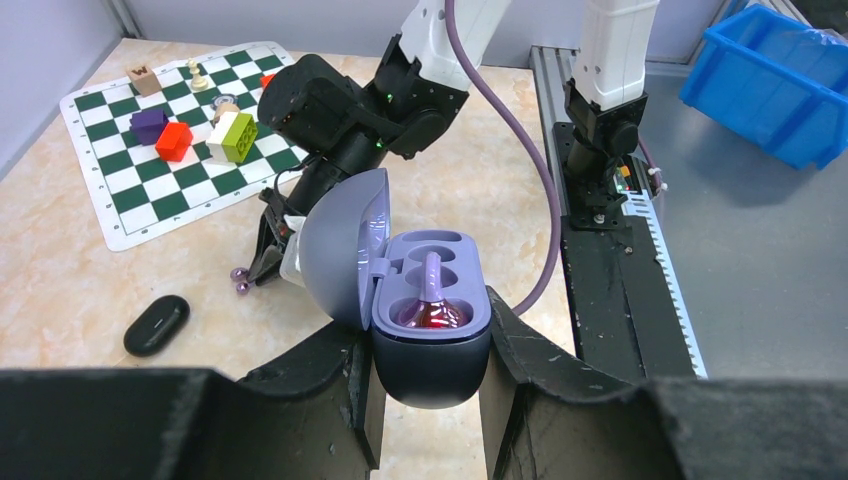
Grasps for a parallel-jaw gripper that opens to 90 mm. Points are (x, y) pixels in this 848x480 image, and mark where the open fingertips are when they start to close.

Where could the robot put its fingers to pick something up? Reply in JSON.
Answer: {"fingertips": [[131, 364], [189, 297]]}

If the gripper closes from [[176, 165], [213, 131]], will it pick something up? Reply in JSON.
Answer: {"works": false, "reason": "slips"}

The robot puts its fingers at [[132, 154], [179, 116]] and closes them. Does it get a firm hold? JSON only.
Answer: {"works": true}

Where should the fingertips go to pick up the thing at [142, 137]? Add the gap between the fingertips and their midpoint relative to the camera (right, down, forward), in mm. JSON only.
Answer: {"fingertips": [[150, 151], [185, 120]], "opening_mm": 70, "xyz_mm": [-362, -144, 590]}

